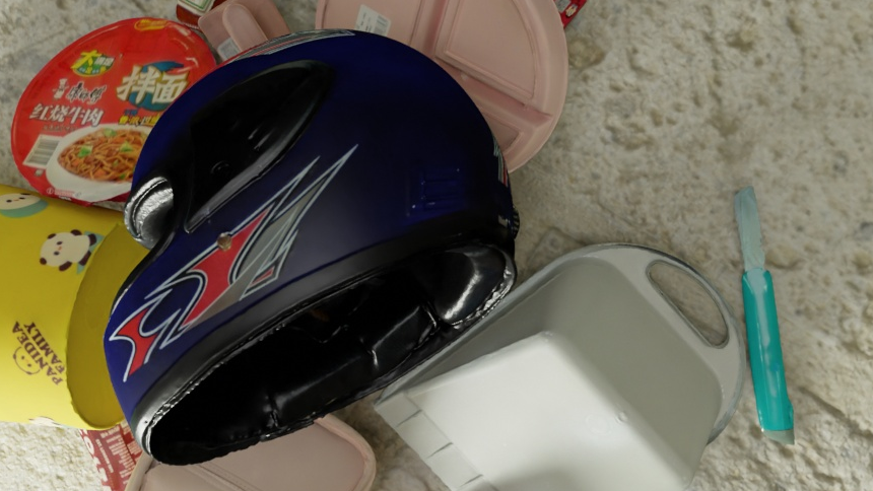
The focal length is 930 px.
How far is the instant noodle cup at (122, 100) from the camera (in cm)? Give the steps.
Edge pixels: (160, 18), (42, 194)
Real size across the line of sight ~ 18.8 cm
Apparent size = sqrt((160 - 42)**2 + (194 - 18)**2) = 212 px
Depth = focal length * real size / apparent size = 930 * 18.8 / 212 = 82.5 cm
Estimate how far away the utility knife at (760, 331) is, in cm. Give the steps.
Edge pixels: (740, 190), (779, 442)
Real size across the line of sight ~ 20.9 cm
Apparent size = sqrt((779 - 740)**2 + (442 - 190)**2) = 255 px
Depth = focal length * real size / apparent size = 930 * 20.9 / 255 = 76.2 cm
